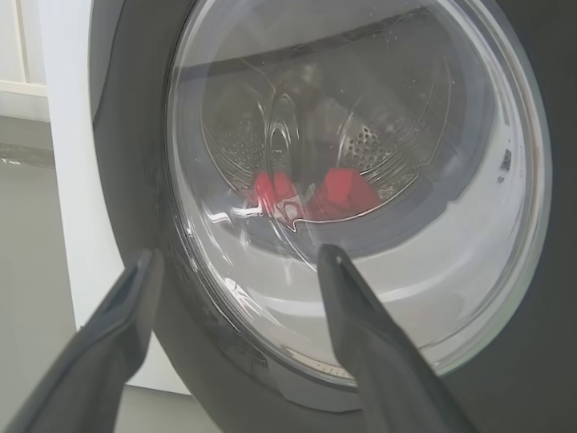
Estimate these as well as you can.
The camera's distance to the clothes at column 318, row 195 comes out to fifty-two centimetres.
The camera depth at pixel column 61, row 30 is thirty-five centimetres.
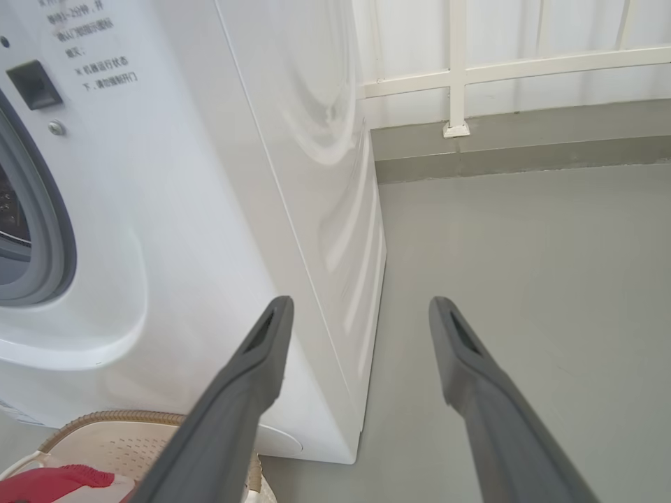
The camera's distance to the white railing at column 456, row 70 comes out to ninety-nine centimetres.
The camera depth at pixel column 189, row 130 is seventeen centimetres.
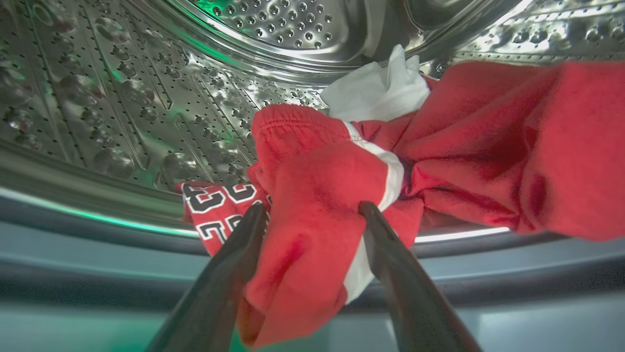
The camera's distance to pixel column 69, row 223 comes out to ten centimetres.
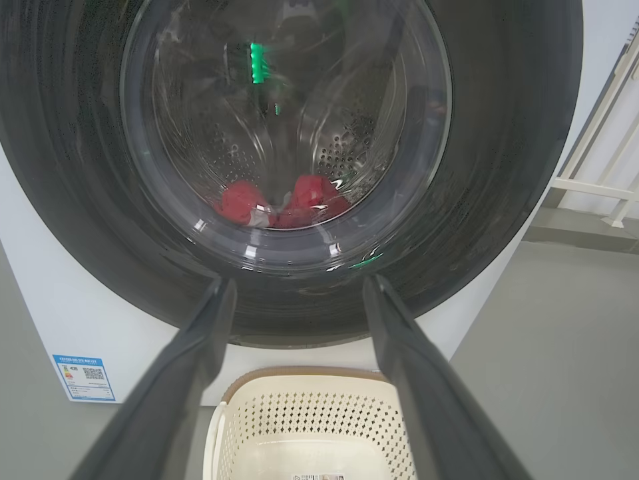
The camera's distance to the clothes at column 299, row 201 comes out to forty-five centimetres.
